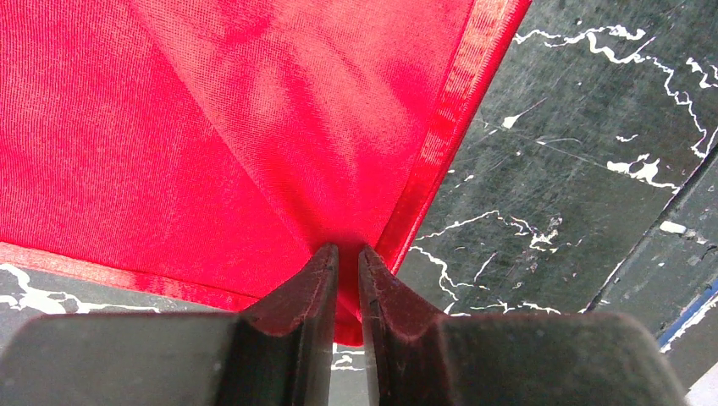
Q: Give me the depth of the surface at 482,88.
A: 12.5 cm
Q: Which one's nearer, the surface at 267,215 or the surface at 679,312?
A: the surface at 267,215
Q: Which is nearer in depth, the surface at 323,84 or the surface at 312,327?
A: the surface at 312,327
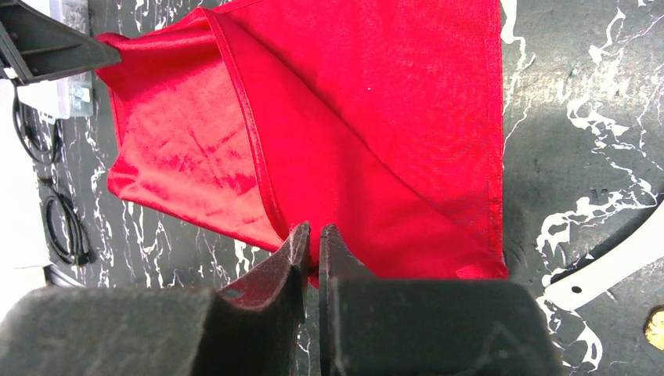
Q: Give me the depth of the surface at 214,268.
A: 40.0 cm
Q: Which one's nearer, the surface at 6,230 or the surface at 79,38?
A: the surface at 79,38
Q: Which is nearer in depth, the surface at 631,257 or the surface at 221,110?
A: the surface at 631,257
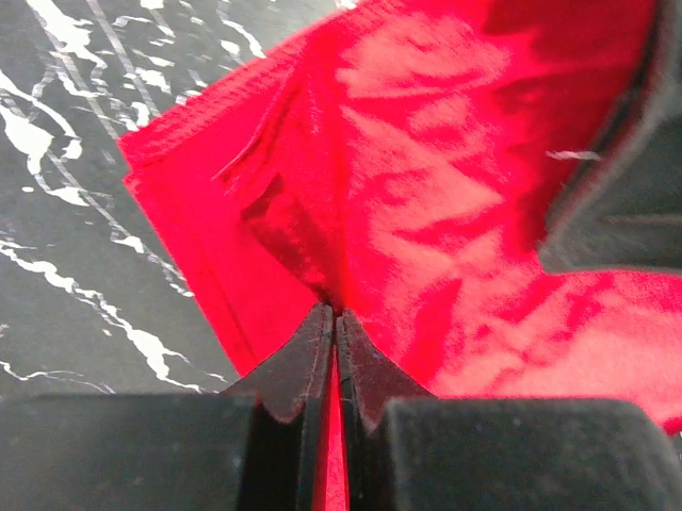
Q: Give me the depth of the surface at 96,335.
A: 22.0 cm
Q: Which is nearer in depth, the surface at 273,367 or the surface at 123,316?
A: the surface at 273,367
